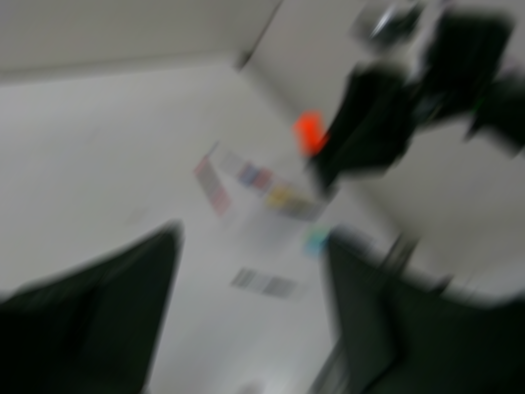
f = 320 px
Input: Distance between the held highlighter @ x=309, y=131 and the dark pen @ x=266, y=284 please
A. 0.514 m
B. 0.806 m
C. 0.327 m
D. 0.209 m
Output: C.
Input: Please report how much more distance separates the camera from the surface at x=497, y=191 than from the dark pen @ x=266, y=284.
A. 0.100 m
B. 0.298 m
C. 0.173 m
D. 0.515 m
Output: C.
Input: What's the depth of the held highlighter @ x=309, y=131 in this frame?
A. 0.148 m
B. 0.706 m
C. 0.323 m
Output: C.
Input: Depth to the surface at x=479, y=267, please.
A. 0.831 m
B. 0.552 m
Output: A.
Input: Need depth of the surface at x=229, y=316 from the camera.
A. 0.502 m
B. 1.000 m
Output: A.
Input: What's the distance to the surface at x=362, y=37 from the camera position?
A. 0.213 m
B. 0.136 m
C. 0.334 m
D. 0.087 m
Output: C.
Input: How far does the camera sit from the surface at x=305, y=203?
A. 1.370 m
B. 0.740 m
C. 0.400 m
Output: B.
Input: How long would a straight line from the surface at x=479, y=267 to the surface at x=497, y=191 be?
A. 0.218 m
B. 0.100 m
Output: A.
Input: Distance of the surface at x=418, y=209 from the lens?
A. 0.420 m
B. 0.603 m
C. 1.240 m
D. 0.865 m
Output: D.
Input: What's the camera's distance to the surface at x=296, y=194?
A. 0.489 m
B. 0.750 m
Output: B.
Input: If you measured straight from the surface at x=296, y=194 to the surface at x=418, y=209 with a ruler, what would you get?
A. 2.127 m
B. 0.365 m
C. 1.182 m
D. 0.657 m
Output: B.
